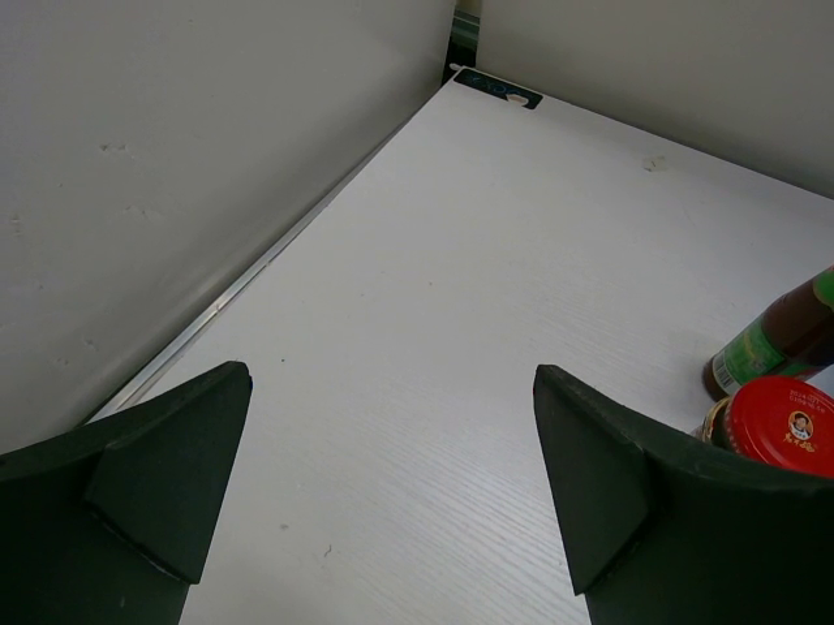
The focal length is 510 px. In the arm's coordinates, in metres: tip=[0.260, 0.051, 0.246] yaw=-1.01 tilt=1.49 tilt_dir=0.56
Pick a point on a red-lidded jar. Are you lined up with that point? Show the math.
Red-lidded jar: at (779, 422)
Going straight down, the gripper lands at: (378, 540)
Offset right in the picture ≈ 0.199 m
Offset up in the picture ≈ 0.032 m
Picture right, in the arm's axes = (cos(yaw), sin(yaw)) = (cos(-1.01), sin(-1.01)) = (0.532, -0.847)
Picture up, in the arm's axes = (-sin(yaw), cos(yaw)) = (0.847, 0.532)
Move = offset right × picture right + offset up × picture up = 0.199 × (0.532, -0.847) + 0.032 × (0.847, 0.532) = (0.133, -0.152) m
Target = tip + move = (0.260, 0.051) + (0.133, -0.152) = (0.393, -0.101) m
Distance to move = √(0.133² + (-0.152)²) = 0.202 m
Lined up (within 0.02 m)? 0.202 ≥ 0.02, so no
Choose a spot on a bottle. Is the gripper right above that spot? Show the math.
Bottle: at (774, 345)
Going straight down, the gripper lands at: (378, 540)
Offset right in the picture ≈ 0.265 m
Offset up in the picture ≈ 0.111 m
Picture right, in the arm's axes = (cos(yaw), sin(yaw)) = (cos(-1.01), sin(-1.01)) = (0.532, -0.847)
Picture up, in the arm's axes = (-sin(yaw), cos(yaw)) = (0.847, 0.532)
Move = offset right × picture right + offset up × picture up = 0.265 × (0.532, -0.847) + 0.111 × (0.847, 0.532) = (0.235, -0.165) m
Target = tip + move = (0.260, 0.051) + (0.235, -0.165) = (0.495, -0.114) m
Distance to move = √(0.235² + (-0.165)²) = 0.287 m
Lined up (within 0.02 m)? 0.287 ≥ 0.02, so no
